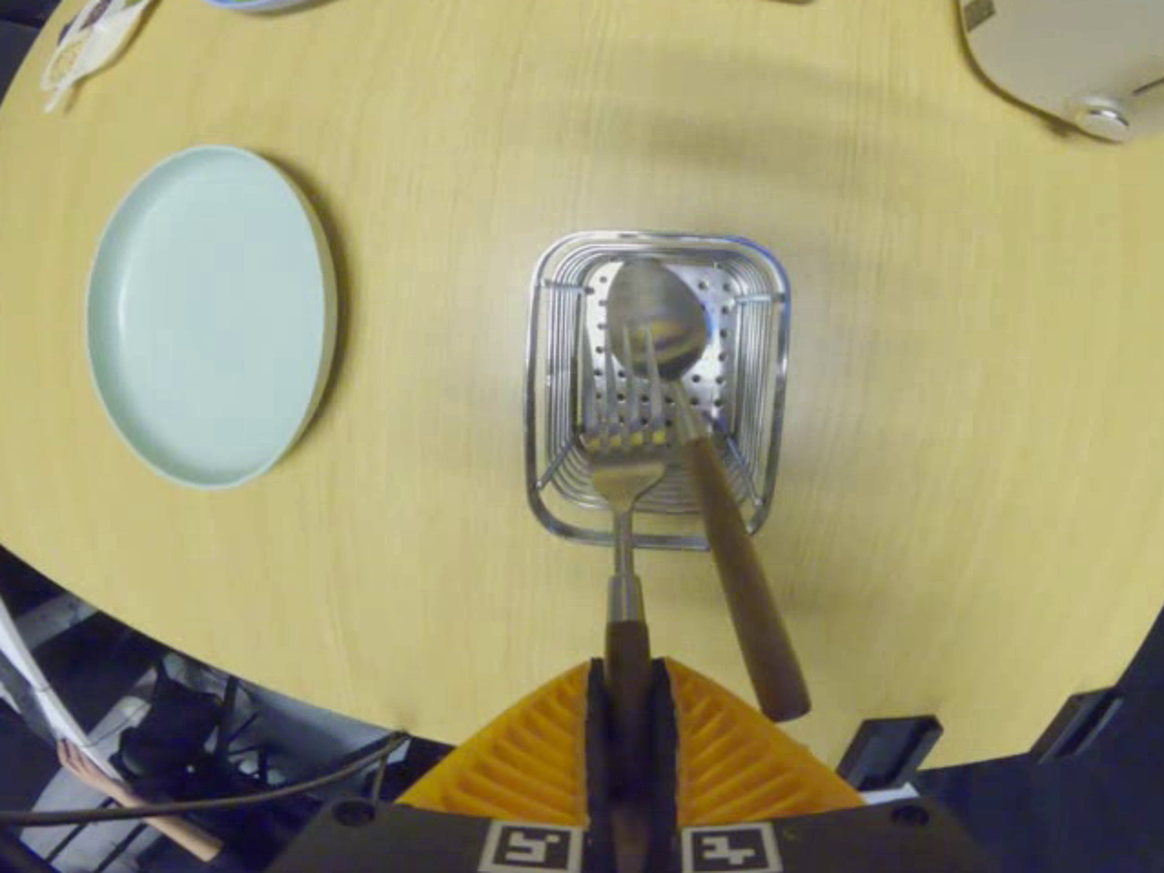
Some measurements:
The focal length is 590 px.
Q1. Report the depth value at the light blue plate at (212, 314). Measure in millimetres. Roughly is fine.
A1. Around 265 millimetres.

